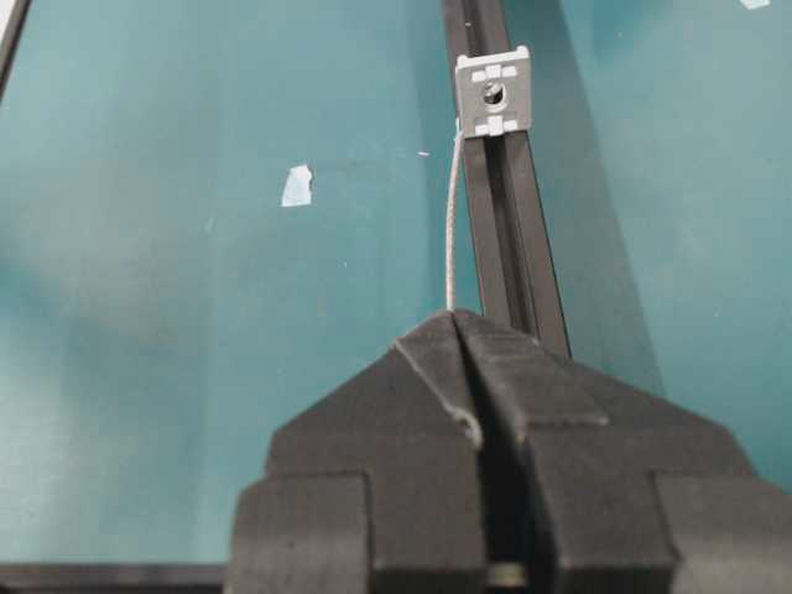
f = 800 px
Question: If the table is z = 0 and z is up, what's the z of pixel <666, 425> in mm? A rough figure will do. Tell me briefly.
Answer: It's 135 mm up.

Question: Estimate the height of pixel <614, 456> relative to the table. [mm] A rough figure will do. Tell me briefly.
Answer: Its height is 139 mm.

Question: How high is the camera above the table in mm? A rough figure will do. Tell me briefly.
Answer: It's 208 mm up.

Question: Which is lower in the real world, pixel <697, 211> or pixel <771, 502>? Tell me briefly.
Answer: Pixel <697, 211> is lower.

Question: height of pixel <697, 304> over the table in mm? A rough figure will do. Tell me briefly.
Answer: It's 0 mm up.

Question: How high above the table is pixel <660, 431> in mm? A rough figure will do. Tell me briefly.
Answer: Its height is 136 mm.

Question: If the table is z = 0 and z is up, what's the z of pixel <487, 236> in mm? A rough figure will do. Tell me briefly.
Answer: Its height is 37 mm.

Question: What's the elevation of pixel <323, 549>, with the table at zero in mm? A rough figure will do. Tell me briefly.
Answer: It's 149 mm up.

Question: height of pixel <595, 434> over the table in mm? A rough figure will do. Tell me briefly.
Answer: Its height is 137 mm.

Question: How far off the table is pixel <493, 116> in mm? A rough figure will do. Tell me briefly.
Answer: It's 45 mm up.

